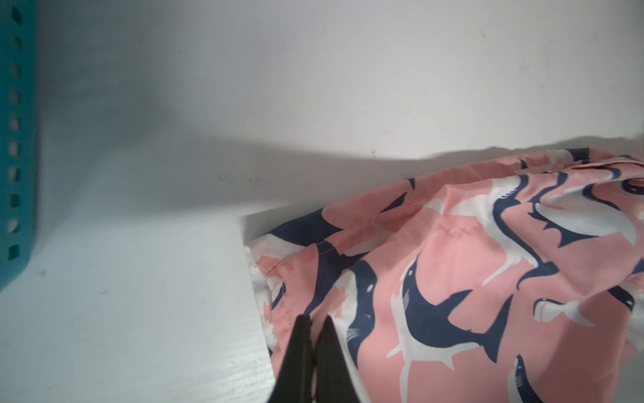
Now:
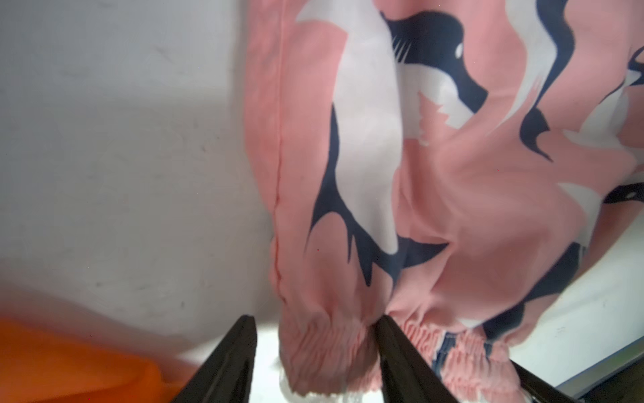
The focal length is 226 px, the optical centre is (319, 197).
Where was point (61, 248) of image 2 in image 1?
out of view
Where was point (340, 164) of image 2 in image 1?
out of view
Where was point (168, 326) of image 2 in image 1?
out of view
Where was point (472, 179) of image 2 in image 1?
out of view
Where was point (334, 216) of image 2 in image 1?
out of view
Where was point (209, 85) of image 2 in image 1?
out of view
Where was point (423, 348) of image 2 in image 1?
out of view
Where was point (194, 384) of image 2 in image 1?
on the gripper
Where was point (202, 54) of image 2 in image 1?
out of view
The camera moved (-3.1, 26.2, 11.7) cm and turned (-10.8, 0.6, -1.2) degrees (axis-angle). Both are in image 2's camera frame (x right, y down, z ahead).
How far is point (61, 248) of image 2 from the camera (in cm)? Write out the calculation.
In image 1: out of view, so can't triangulate
Estimated depth ≈ 7.4 cm
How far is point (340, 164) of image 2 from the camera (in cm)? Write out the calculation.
In image 1: out of view, so can't triangulate
Estimated depth ≈ 8.7 cm
